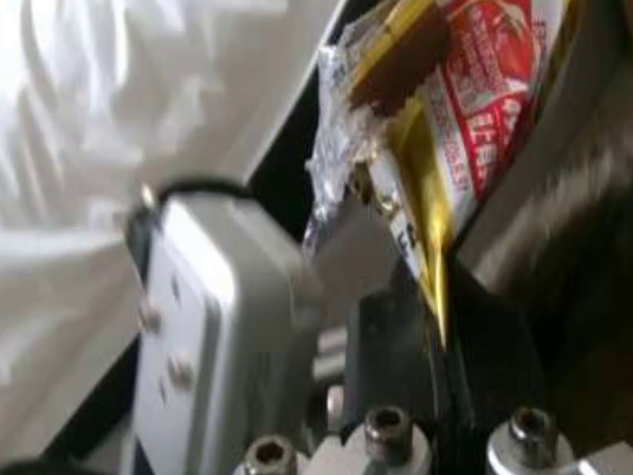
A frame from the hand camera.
If you stretched a string from the spot at pixel (1, 112) straight to the spot at pixel (66, 440), how long would it be? (Unit: centimeters) Leave out the unit.
=> 34.6
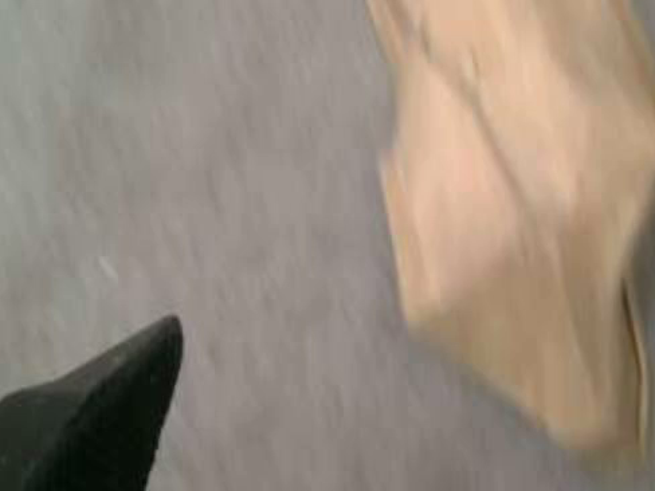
If you stretched a string from the brown paper bag at (516, 158) straight to the spot at pixel (384, 436), how long would it be? (Unit: centimeters) Leave out the unit.
=> 9.6
